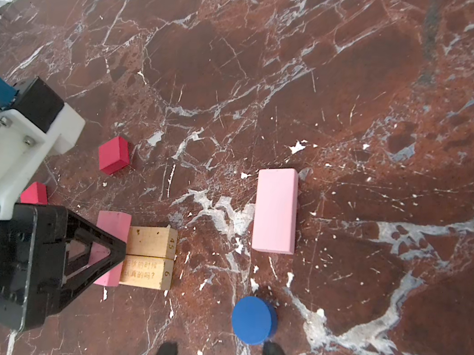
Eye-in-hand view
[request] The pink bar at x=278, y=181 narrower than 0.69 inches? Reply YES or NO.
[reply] NO
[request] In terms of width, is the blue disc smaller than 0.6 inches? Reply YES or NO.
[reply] NO
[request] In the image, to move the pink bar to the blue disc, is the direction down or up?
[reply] down
